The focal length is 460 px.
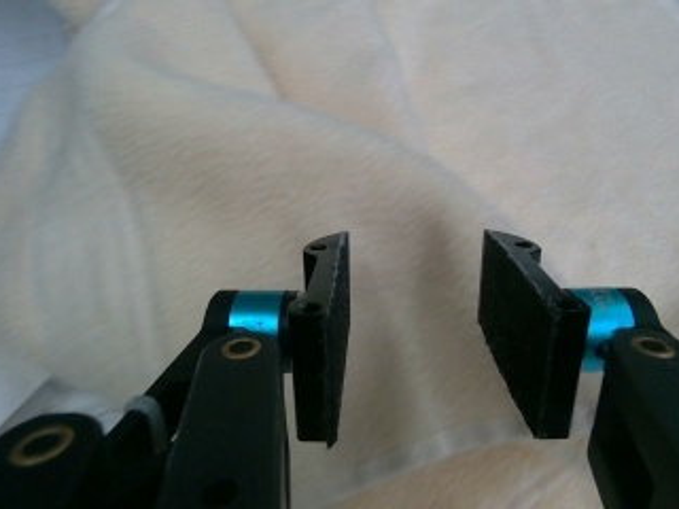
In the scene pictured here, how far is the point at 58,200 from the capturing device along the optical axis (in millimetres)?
175

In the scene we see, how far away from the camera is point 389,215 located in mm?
155

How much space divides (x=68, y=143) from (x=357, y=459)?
155mm

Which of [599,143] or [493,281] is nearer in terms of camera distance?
[493,281]

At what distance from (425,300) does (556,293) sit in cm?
7.6

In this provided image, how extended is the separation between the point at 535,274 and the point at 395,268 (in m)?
0.073

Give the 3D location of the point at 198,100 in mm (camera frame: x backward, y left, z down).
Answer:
(-166, 49, -54)

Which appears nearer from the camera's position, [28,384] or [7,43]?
[28,384]

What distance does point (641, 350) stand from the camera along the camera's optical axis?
0.213ft

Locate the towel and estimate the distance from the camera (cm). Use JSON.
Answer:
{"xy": [559, 128], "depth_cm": 24.8}

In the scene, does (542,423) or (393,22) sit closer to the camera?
(542,423)

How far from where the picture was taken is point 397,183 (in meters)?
0.154

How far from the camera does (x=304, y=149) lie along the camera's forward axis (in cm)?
16.0

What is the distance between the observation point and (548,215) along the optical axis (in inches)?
8.64

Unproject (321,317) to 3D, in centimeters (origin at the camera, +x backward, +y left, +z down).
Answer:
(-7.4, 0.3, 1.0)

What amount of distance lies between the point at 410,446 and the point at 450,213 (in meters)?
0.074

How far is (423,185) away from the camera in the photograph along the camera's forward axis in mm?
153

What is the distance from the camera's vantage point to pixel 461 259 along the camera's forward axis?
0.153 metres
